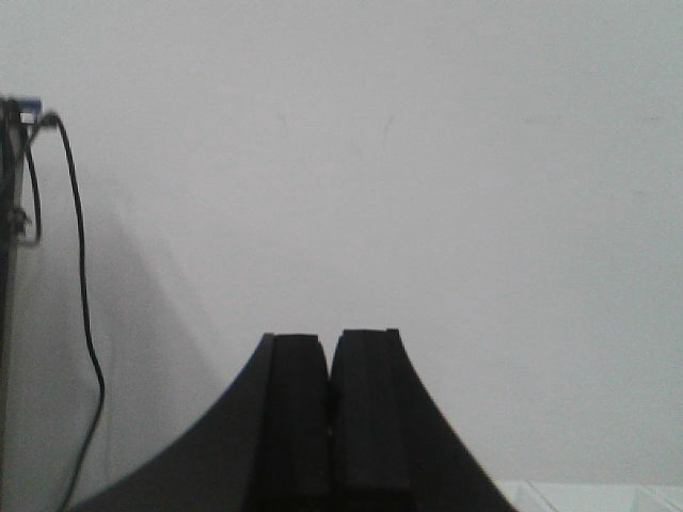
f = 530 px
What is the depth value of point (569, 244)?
Maybe 82.4 centimetres.
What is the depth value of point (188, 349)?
Maybe 80.8 centimetres.
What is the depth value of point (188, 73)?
Maybe 85.0 centimetres.
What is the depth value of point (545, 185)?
Maybe 83.2 centimetres.
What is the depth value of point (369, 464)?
Maybe 7.5 centimetres.
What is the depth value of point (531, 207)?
Maybe 82.9 centimetres.
